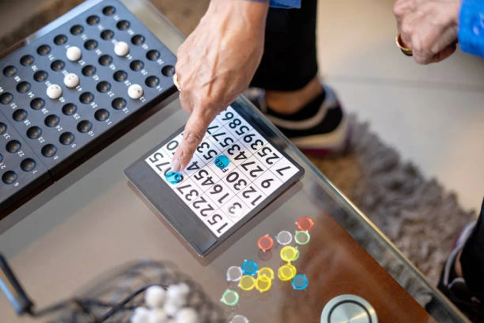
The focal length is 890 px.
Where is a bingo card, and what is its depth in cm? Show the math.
Location: (215, 180)
Edge pixels: (150, 201), (287, 156)
Size in pixels = √((287 − 150)² + (201 − 156)²) = 144 px
Real size ≈ 15.9 cm
Distance from the camera = focal length × real size / size in pixels = 890 × 15.9 / 144 = 98.3 cm
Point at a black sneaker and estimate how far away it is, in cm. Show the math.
Location: (311, 122)
Edge pixels: (245, 94), (348, 135)
Size in pixels = √((348 − 245)² + (135 − 94)²) = 111 px
Real size ≈ 17.9 cm
Distance from the camera = focal length × real size / size in pixels = 890 × 17.9 / 111 = 143.5 cm
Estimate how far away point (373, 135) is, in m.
1.47
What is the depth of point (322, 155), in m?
1.46
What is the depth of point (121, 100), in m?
1.02
